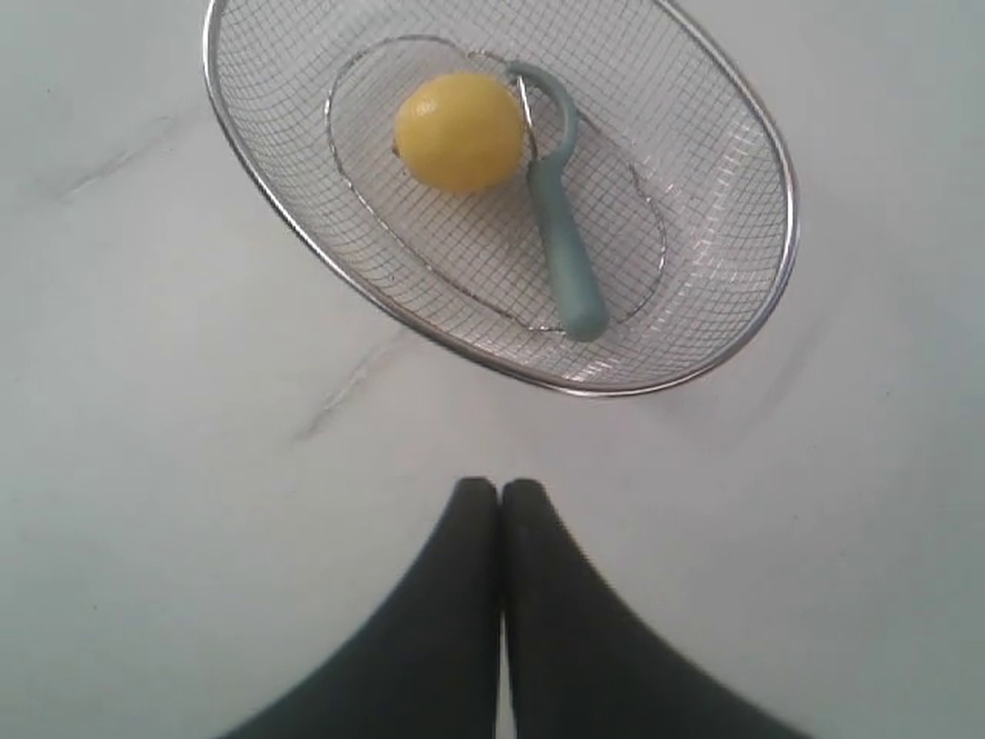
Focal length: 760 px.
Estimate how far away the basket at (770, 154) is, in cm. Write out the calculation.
Real span ≈ 24.5 cm
Opposite edges: (267, 198), (794, 198)
Span in the image = 794 - 267 = 527 px
Depth = focal length × real span / span in the image = 760 × 24.5 / 527 = 35.3 cm
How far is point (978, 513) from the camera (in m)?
0.39
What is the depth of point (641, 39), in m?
0.41
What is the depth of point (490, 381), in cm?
39.4
